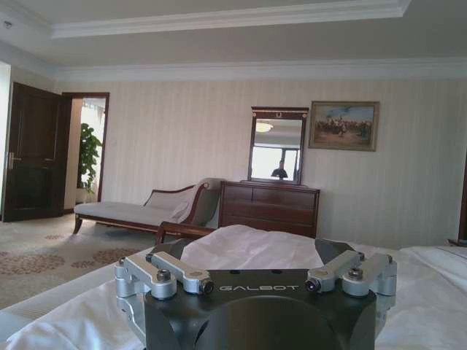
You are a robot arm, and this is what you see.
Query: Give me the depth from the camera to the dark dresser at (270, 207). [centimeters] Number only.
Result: 325
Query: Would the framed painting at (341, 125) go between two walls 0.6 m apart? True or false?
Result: false
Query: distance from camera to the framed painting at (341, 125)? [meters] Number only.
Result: 3.48
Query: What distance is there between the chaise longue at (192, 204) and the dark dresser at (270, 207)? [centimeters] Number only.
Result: 88
